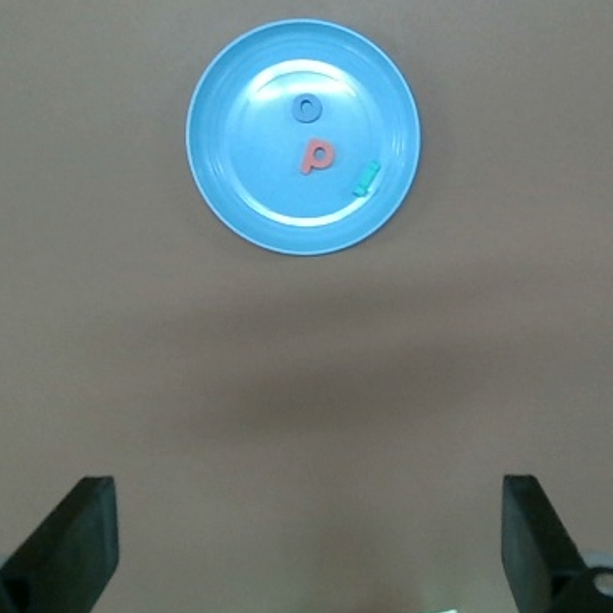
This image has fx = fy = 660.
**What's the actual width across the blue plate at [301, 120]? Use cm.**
20

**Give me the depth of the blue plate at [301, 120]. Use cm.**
57

